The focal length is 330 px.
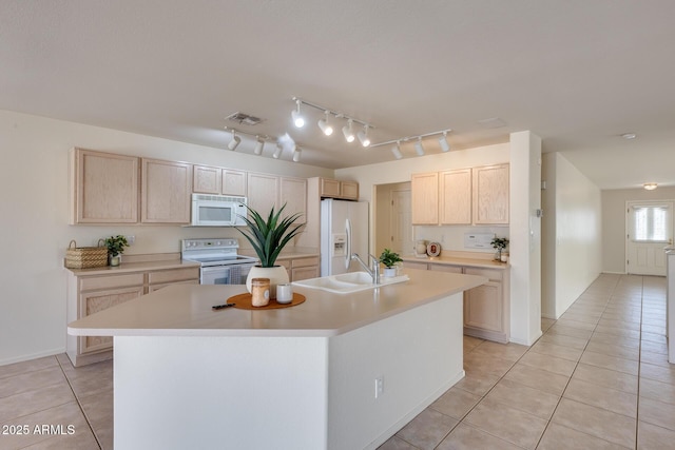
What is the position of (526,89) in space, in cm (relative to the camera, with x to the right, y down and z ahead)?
(142, -102, 247)

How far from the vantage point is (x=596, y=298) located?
588 cm

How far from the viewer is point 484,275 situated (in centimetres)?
382

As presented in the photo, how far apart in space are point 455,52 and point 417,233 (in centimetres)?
338

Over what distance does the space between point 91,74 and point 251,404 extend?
7.82 ft

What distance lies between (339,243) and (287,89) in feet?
9.63

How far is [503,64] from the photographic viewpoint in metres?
2.09

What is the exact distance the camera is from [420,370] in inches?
93.1

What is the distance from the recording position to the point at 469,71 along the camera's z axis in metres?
2.18

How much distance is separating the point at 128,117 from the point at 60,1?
181 cm

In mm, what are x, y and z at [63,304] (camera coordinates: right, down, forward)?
(-2807, 811, 3381)

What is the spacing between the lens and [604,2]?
1509 millimetres

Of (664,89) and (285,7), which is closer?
(285,7)

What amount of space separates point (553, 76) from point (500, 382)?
2404mm

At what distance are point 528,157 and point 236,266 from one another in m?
3.54

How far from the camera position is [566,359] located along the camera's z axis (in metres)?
3.24

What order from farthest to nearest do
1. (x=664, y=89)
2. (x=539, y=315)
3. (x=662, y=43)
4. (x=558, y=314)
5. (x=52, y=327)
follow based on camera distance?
1. (x=558, y=314)
2. (x=539, y=315)
3. (x=52, y=327)
4. (x=664, y=89)
5. (x=662, y=43)

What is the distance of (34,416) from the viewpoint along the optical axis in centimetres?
228

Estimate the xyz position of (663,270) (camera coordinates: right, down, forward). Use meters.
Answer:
(8.19, 1.14, 8.27)

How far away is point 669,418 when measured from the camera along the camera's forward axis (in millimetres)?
2262

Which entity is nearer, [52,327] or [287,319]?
[287,319]

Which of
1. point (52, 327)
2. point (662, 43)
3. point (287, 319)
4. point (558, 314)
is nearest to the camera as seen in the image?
point (287, 319)

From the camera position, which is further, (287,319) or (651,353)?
(651,353)
